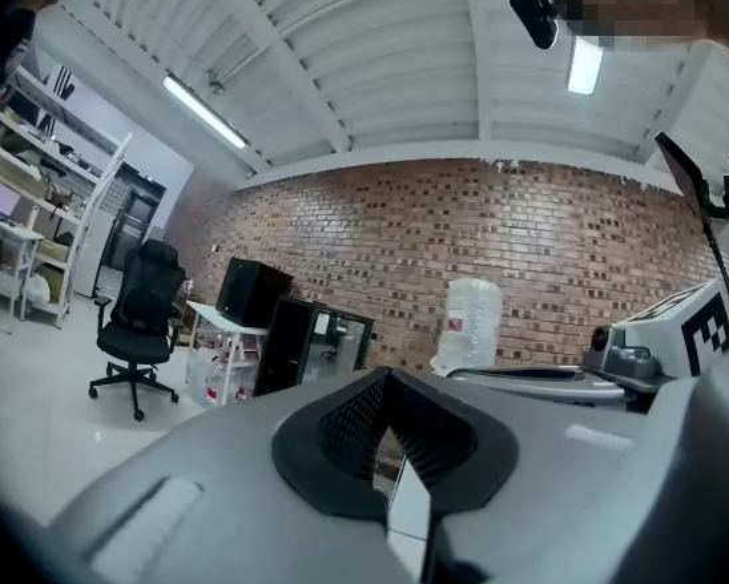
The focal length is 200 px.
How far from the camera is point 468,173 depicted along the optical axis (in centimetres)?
125.0

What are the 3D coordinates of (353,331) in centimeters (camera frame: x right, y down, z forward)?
(-6.7, 23.3, 116.8)

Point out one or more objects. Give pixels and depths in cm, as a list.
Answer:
- fridge (310, 346): 104.5 cm

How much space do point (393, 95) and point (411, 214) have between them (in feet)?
3.74

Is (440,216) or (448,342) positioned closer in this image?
(448,342)

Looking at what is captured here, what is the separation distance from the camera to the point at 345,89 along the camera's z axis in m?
1.29

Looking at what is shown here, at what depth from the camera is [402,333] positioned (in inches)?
48.53

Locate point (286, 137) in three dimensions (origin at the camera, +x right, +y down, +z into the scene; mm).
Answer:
(-1021, -1899, 2035)

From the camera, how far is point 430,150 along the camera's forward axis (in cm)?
144.2

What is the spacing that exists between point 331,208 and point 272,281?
83.5cm

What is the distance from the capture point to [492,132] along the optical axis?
1.26 meters

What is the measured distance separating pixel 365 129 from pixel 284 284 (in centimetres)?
175.6

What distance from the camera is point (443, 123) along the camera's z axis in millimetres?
1391

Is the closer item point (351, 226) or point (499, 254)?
point (499, 254)

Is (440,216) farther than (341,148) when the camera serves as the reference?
No

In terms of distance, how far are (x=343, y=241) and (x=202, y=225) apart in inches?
131.01

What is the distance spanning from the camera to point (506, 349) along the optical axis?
3.127 ft

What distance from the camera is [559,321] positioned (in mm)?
841
